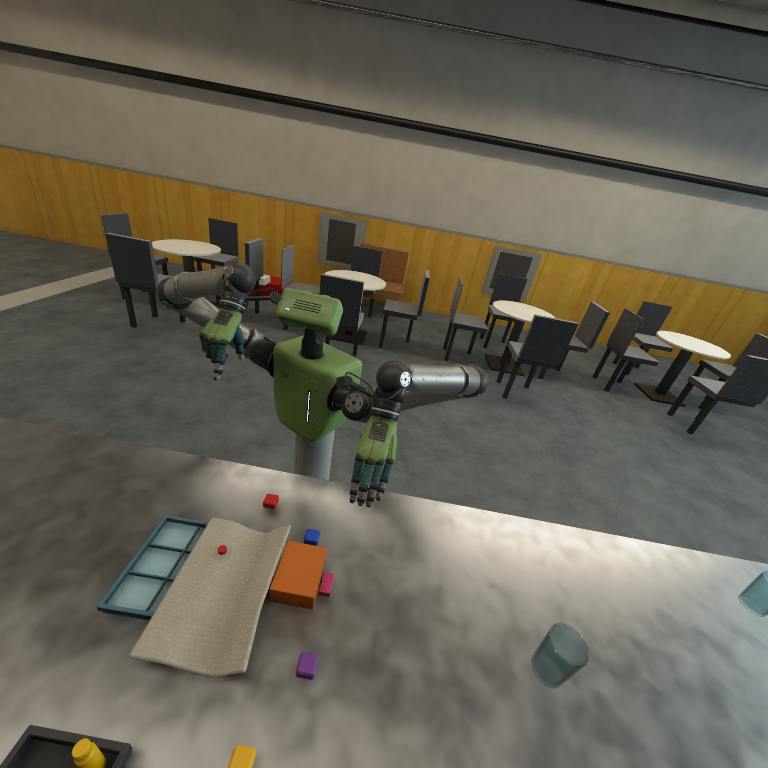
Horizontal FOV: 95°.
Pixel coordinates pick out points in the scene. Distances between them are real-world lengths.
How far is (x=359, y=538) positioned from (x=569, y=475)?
104.55 inches

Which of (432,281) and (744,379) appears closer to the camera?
(744,379)

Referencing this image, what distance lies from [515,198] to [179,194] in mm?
5228

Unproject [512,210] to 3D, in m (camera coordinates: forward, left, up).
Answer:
(5.303, -1.934, 2.611)

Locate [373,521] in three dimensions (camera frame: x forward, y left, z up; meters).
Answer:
(0.925, 0.028, -0.361)

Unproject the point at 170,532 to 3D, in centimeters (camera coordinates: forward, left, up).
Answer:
(79.6, 48.2, -33.5)

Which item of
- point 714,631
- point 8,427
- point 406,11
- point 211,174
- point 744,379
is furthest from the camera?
point 211,174

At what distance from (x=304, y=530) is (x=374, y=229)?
5.50 m

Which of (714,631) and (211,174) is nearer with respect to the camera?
(714,631)

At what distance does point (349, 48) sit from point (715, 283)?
6.36m

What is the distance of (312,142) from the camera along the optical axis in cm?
511.6

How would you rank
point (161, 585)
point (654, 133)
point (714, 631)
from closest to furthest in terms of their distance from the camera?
point (161, 585) < point (714, 631) < point (654, 133)

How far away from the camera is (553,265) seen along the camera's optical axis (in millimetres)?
5612

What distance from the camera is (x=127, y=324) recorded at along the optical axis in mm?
3949

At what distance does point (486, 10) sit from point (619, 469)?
216.30 inches

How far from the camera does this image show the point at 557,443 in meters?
3.33

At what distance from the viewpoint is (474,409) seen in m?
3.61

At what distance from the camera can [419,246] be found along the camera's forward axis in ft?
18.57

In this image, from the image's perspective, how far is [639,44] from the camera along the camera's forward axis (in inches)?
169.59

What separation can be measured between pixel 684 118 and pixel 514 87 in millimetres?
2257

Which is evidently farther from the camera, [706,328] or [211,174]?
[706,328]

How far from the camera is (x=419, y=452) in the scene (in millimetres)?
2886

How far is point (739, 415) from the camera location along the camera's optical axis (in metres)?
4.56
